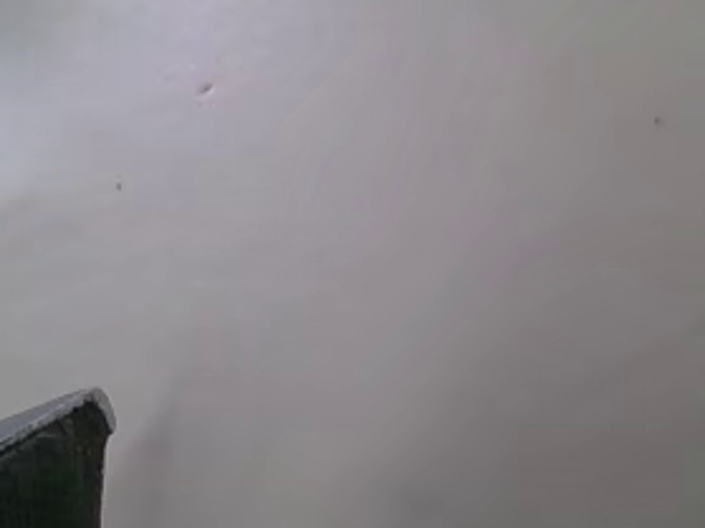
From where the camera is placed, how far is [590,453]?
0.355 feet

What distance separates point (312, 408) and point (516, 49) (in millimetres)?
62

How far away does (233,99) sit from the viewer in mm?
163

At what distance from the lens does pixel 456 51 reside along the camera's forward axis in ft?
0.498

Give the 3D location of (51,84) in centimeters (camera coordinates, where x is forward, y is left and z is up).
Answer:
(17.5, 5.2, 3.1)

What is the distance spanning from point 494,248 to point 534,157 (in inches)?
0.59

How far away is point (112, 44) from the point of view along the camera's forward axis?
0.597 feet

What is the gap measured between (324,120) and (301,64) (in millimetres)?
14

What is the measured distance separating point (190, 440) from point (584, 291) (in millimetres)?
53

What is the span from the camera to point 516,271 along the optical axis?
0.126 metres

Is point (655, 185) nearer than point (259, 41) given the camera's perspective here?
Yes

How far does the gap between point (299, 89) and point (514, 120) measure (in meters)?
0.037

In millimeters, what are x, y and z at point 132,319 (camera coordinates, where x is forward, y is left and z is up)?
(142, 31, -8)

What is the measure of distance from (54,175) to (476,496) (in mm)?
87

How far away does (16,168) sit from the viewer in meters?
0.160

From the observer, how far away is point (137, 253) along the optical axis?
0.149 meters

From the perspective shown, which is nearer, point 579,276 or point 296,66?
point 579,276

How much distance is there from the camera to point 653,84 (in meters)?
0.136

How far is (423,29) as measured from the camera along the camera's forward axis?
0.157 meters

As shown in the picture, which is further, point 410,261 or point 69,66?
point 69,66

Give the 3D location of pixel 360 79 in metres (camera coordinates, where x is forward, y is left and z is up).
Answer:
(0.156, -0.001, 0.028)
